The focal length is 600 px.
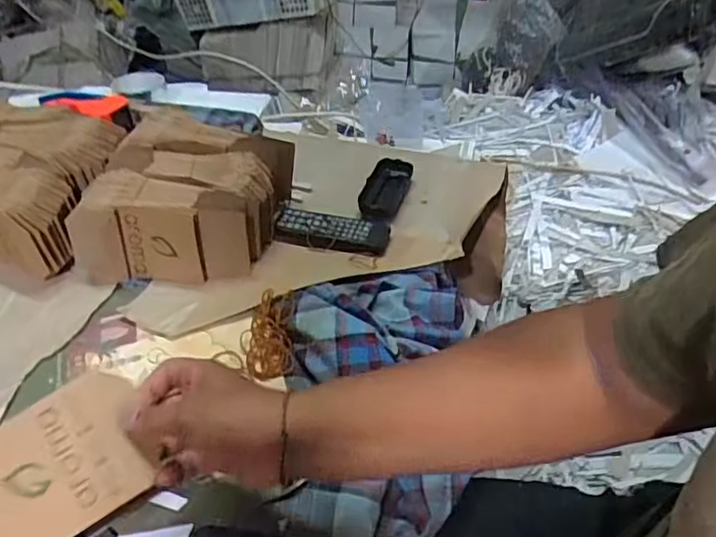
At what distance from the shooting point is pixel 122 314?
68.1cm

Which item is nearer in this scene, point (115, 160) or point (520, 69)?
point (115, 160)

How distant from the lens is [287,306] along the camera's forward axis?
64.9 cm

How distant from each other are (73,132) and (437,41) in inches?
76.35

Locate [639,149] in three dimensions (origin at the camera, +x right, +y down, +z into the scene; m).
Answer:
(0.963, -0.408, 2.033)

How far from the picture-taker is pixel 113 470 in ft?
1.481

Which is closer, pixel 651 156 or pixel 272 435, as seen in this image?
pixel 272 435

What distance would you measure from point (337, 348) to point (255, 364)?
9.7 centimetres

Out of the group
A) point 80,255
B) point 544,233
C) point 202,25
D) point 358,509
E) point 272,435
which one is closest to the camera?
point 272,435

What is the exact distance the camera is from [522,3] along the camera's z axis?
2.161 m

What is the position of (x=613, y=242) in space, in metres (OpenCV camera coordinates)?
(0.672, -0.067, 1.565)

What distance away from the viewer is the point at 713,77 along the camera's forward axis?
1.992m

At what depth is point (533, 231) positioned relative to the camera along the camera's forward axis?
1.606 meters

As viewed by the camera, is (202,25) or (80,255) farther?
(202,25)

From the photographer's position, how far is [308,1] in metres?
1.905

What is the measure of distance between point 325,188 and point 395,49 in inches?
65.91

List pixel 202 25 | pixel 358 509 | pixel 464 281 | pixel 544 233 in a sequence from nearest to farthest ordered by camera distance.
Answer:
pixel 358 509, pixel 464 281, pixel 544 233, pixel 202 25

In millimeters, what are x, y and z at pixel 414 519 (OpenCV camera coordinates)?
(51, 226, 544)

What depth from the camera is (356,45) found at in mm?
2170

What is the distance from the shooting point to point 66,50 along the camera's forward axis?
2.117 m

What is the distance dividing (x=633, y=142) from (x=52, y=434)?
80.31 inches

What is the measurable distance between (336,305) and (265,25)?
1526mm

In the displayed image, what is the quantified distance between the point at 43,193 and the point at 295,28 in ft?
4.429
